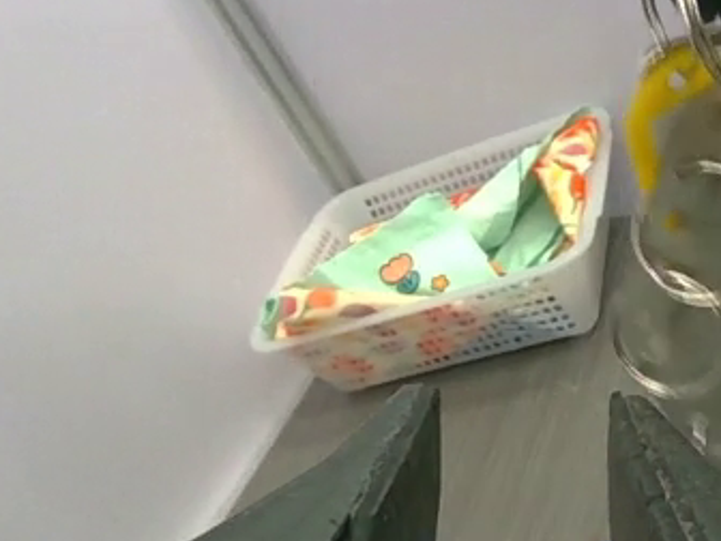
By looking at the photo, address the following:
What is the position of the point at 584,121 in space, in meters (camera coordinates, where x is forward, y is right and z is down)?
(0.834, 0.207, -0.137)

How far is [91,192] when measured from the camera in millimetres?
876

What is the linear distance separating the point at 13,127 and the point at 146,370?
0.235 meters

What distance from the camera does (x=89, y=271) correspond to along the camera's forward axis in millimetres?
864

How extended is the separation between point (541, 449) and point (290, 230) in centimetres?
43.5

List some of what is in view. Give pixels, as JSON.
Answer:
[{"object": "keyring", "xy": [702, 232]}]

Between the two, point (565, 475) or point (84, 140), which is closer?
point (565, 475)

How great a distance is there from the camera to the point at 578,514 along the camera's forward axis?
64.9 cm

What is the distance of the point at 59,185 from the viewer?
2.803 feet

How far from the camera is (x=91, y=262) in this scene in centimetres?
86.8

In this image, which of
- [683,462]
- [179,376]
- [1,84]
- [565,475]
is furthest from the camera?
[179,376]

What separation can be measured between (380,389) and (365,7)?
1.255 ft

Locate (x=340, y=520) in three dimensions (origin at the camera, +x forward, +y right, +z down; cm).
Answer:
(9.2, -0.2, 2.5)

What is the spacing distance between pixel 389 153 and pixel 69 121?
1.124ft

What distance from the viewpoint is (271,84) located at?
1.047 metres

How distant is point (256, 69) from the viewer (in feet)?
3.417

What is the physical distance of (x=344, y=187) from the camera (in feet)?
3.625

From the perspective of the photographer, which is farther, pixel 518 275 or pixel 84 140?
pixel 84 140
